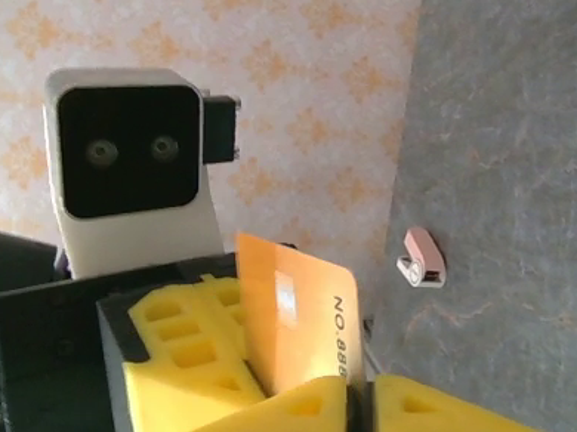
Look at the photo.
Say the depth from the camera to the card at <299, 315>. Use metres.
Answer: 0.109
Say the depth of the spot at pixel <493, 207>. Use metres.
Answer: 0.459
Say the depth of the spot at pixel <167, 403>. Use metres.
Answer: 0.132
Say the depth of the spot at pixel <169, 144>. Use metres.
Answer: 0.188
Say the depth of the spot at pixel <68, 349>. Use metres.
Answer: 0.180
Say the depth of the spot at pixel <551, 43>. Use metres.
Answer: 0.391
